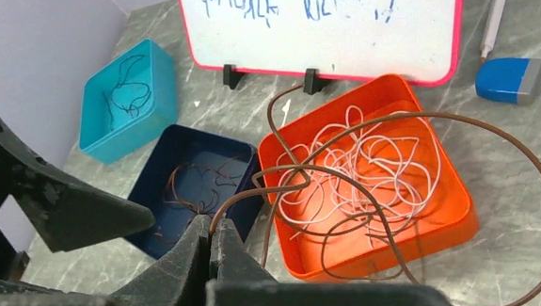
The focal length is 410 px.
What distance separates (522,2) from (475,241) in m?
0.28

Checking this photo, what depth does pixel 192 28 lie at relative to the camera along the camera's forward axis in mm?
658

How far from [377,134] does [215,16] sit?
298 mm

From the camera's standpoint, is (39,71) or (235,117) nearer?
(235,117)

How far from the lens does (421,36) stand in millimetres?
438

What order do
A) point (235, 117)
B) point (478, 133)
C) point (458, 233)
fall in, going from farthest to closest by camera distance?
point (235, 117) > point (478, 133) > point (458, 233)

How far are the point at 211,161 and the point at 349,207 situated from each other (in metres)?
0.23

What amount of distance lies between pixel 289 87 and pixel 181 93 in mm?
221

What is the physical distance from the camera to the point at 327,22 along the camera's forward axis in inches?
19.63

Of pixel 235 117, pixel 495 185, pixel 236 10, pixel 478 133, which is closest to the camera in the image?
pixel 495 185

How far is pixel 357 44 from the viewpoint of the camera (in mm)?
487

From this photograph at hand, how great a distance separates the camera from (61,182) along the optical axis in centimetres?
24.1

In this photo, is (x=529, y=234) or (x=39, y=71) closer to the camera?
(x=529, y=234)

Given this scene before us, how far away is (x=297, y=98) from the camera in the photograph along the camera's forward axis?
58.5cm

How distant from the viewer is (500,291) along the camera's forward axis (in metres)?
0.37

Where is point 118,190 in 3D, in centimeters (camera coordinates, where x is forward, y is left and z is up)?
(69.2, 26.8, -6.6)

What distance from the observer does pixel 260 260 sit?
1.639 feet

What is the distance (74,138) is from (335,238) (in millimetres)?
644

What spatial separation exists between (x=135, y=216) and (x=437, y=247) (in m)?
0.29

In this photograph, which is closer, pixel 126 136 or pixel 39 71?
pixel 126 136

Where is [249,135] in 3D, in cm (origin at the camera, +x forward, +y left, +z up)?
(59.8, 3.2, 2.6)

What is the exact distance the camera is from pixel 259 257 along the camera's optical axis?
19.73 inches

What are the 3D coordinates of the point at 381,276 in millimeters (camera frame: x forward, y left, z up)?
(425, -113, -127)
